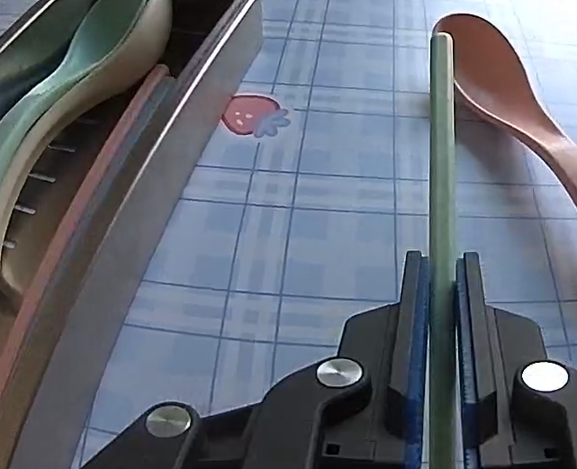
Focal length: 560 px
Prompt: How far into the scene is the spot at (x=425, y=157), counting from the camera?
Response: Depth: 200 millimeters.

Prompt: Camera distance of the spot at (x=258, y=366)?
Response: 154 millimeters, roughly.

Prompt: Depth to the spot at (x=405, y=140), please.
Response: I'd estimate 206 millimeters.

